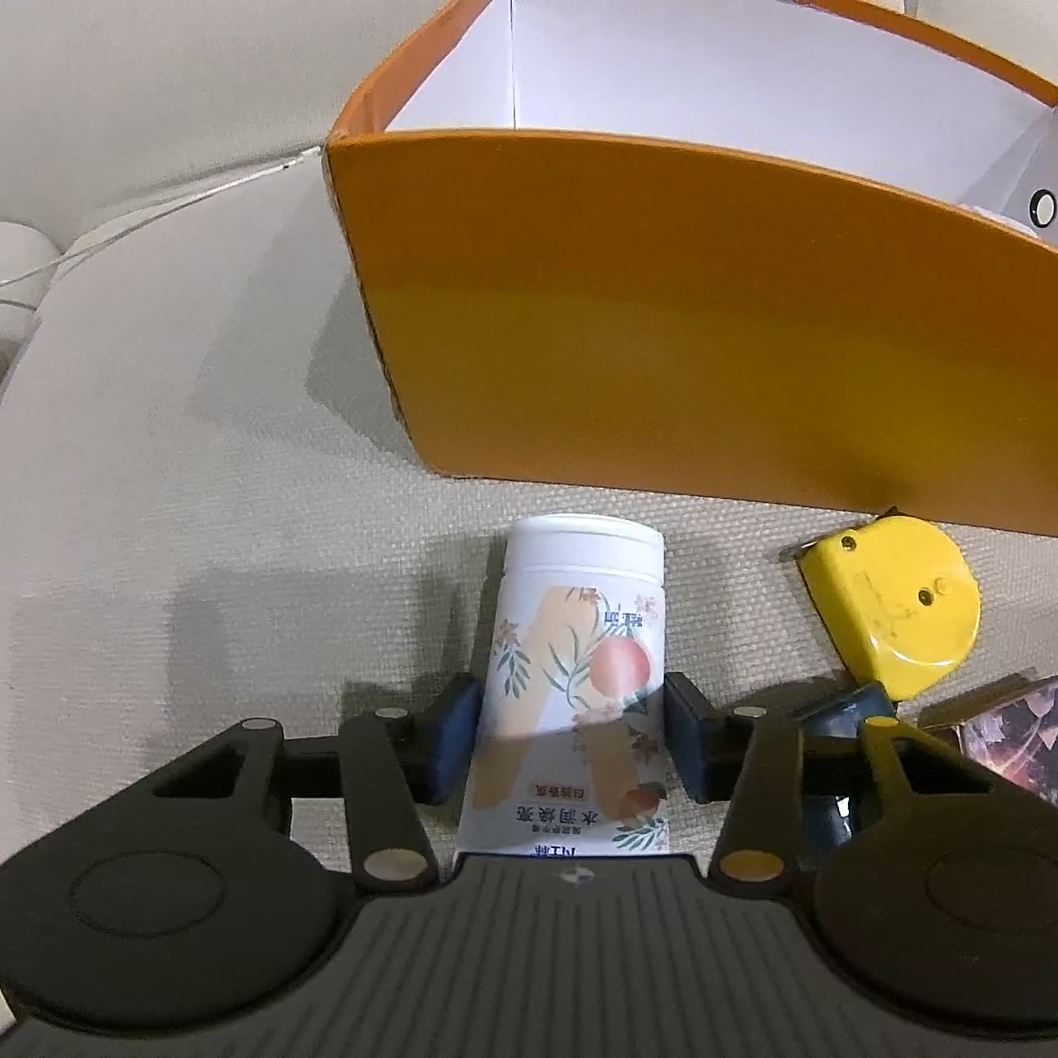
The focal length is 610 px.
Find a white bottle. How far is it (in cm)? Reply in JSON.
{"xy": [573, 692], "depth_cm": 13.1}
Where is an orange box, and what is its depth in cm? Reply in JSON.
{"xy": [735, 325], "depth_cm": 11.7}
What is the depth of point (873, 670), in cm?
14.9
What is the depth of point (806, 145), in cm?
25.3
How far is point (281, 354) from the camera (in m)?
0.218
